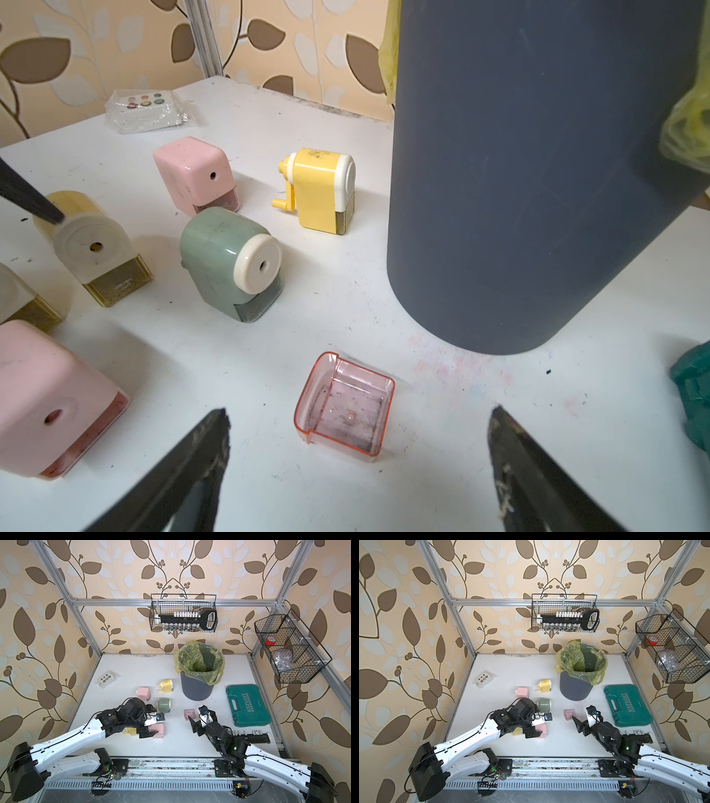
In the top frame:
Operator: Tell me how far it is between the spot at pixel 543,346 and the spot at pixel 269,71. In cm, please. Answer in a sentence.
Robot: A string stretched from the spot at pixel 543,346 to the spot at pixel 269,71 would measure 72.8 cm.
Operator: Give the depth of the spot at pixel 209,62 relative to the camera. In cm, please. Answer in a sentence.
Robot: The camera sees the spot at pixel 209,62 at a depth of 73.9 cm.
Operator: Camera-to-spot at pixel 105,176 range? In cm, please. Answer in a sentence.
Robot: The estimated depth of the spot at pixel 105,176 from the camera is 44.3 cm.
